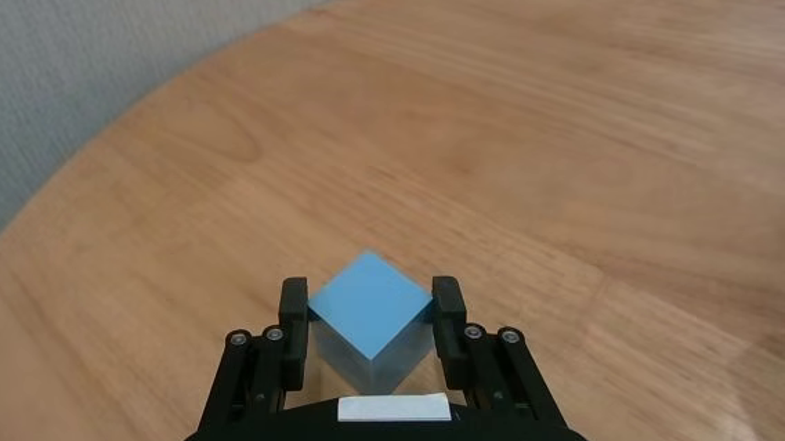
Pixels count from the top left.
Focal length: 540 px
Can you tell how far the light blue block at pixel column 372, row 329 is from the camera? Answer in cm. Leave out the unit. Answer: 16.1
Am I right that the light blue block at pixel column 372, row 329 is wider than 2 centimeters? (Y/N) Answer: Y
